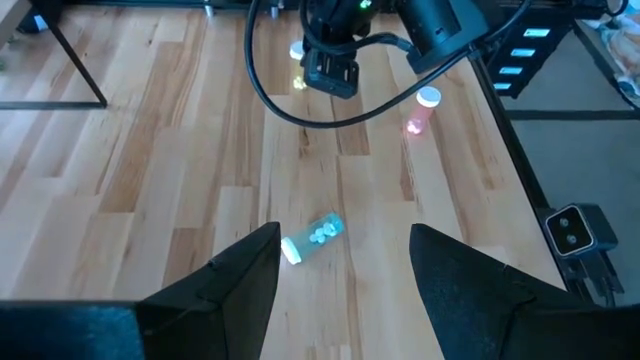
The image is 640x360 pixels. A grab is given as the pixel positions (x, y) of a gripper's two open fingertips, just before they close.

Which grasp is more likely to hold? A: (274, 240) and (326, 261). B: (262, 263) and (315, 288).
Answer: A

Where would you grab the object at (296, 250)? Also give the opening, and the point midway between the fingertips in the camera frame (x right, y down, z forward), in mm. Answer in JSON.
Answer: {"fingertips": [[300, 224], [326, 255]], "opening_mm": 43, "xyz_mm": [-9, 59, 337]}

